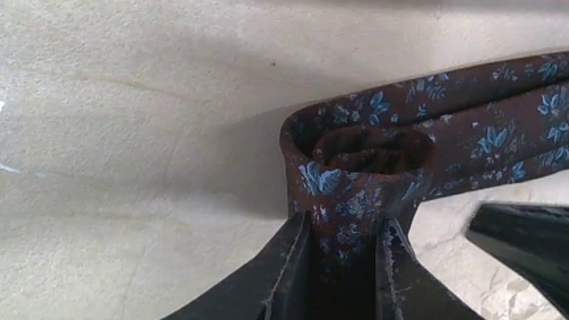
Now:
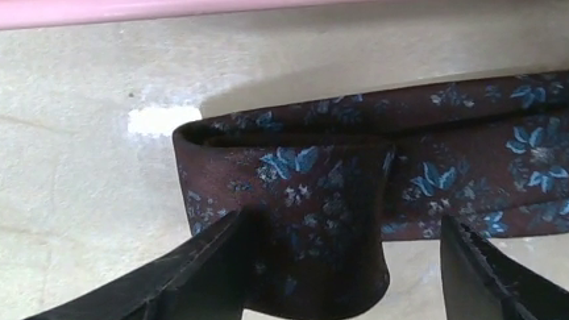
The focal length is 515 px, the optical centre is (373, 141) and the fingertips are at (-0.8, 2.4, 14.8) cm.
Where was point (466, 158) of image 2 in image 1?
[514, 120]
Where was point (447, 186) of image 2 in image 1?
[500, 143]
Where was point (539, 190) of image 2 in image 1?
[552, 141]
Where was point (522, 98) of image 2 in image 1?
[543, 72]
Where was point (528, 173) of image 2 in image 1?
[548, 128]
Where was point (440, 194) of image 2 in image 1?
[495, 150]
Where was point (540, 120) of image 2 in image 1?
[556, 89]
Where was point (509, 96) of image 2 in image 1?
[537, 71]
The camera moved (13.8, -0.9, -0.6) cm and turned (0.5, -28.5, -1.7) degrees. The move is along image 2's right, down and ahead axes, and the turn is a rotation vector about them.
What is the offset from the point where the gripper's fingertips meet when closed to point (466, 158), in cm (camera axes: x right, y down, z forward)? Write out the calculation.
In image 1: (514, 120)
Lens distortion: small
With the camera's turn undone = (514, 120) rotated by (-0.5, 28.5, 1.7) degrees = (868, 129)
Shift in x = 868 - 466 = 402 px
Pixels from centre = 868 - 373 = 495 px
Depth = (focal length · move right - pixels from centre · move ahead) / shift = (515 · 13.8 - 495 · (-0.6)) / 402 = (7107 - (-297)) / 402 = 7404 / 402 = 18.4 cm
Right of the camera = (x - centre x) · depth / focal length = (466 - 373) · 18.4 / 515 = 3.3 cm
Down from the camera = (y - centre y) · depth / focal length = (158 - 141) · 18.4 / 515 = 0.6 cm
Offset = (right, down, depth) - fingertips = (3.3, 0.6, 18.4) - (-0.8, 2.4, 14.8) = (4.1, -1.8, 3.6) cm
Between the fingers? no
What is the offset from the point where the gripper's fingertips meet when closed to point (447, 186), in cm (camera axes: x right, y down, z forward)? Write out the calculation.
In image 1: (500, 143)
Lens distortion: small
With the camera's turn undone = (500, 143) rotated by (-0.5, 28.5, 1.7) degrees = (842, 159)
Shift in x = 842 - 447 = 395 px
Pixels from centre = 842 - 373 = 469 px
Depth = (focal length · move right - pixels from centre · move ahead) / shift = (515 · 13.8 - 469 · (-0.6)) / 395 = (7107 - (-281.4)) / 395 = 7388.4 / 395 = 18.7 cm
Right of the camera = (x - centre x) · depth / focal length = (447 - 373) · 18.7 / 515 = 2.7 cm
Down from the camera = (y - centre y) · depth / focal length = (186 - 141) · 18.7 / 515 = 1.6 cm
Offset = (right, down, depth) - fingertips = (2.7, 1.6, 18.7) - (-0.8, 2.4, 14.8) = (3.5, -0.8, 3.9) cm
Between the fingers? no
